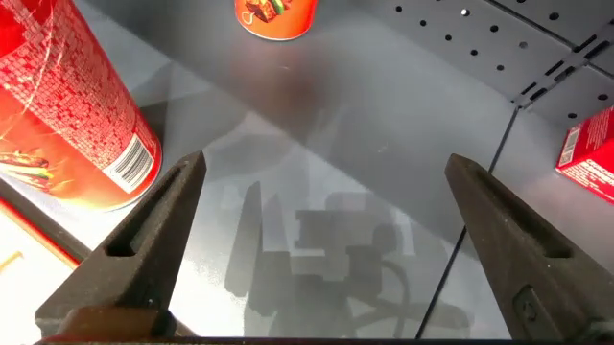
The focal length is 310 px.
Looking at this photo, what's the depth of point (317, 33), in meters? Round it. 0.26 m.
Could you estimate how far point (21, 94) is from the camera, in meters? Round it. 0.09 m.
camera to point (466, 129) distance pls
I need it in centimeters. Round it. 25 cm.
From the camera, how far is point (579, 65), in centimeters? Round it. 22 cm.
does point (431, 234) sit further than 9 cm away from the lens Yes.
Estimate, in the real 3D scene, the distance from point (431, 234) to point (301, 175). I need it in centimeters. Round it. 10 cm.
